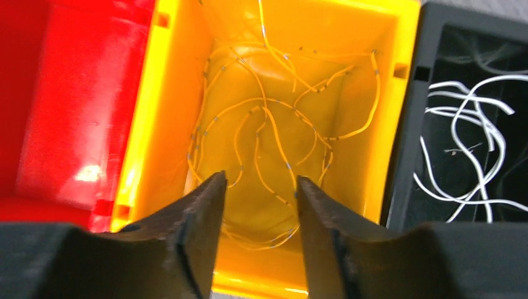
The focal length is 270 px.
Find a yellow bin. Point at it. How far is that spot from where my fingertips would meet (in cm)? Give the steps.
Where the fingertips would meet: at (259, 180), depth ~ 14.9 cm
Yellow bin: at (272, 108), depth ~ 19.7 cm
Ahead = object depth - fingertip depth = 19.7 - 14.9 = 4.8 cm
Right of the fingertips ~ 0.8 cm
Down from the fingertips ~ -4.7 cm
Distance = sqrt(ahead**2 + right**2 + down**2) = sqrt(4.8**2 + 0.8**2 + (-4.7)**2) = 6.8 cm
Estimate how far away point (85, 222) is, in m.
0.180
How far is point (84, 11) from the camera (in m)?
0.190
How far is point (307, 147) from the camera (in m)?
0.198
